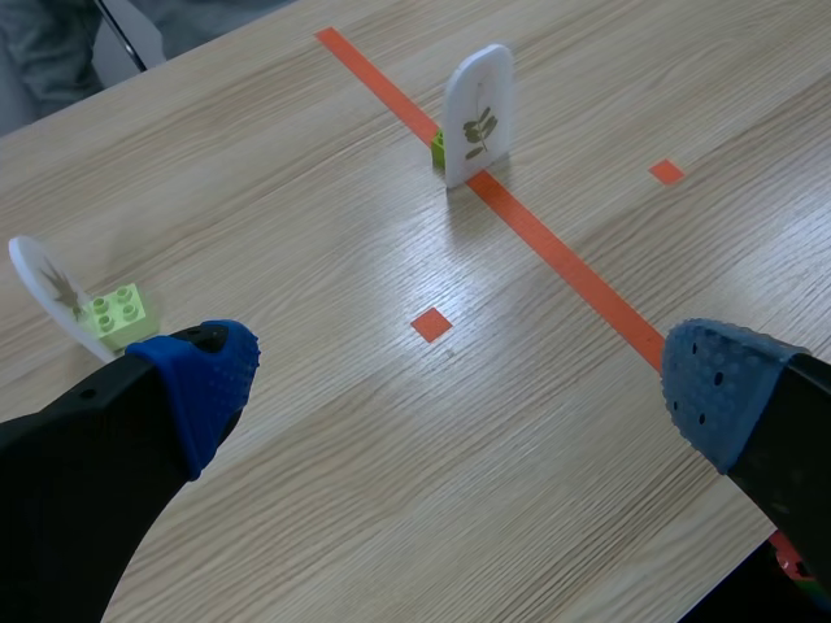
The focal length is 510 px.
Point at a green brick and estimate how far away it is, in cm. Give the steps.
Position in the image: (120, 318)
Edge pixels: (91, 331), (145, 307)
Apparent size = √((145 - 91)² + (331 - 307)²) = 59 px
Real size ≈ 3.7 cm
Depth = focal length · real size / apparent size = 510 · 3.7 / 59 = 32.0 cm
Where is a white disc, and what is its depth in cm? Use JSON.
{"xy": [49, 284], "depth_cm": 29.7}
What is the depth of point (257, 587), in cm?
27.7
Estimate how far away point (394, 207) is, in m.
0.382
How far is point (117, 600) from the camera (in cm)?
27.9
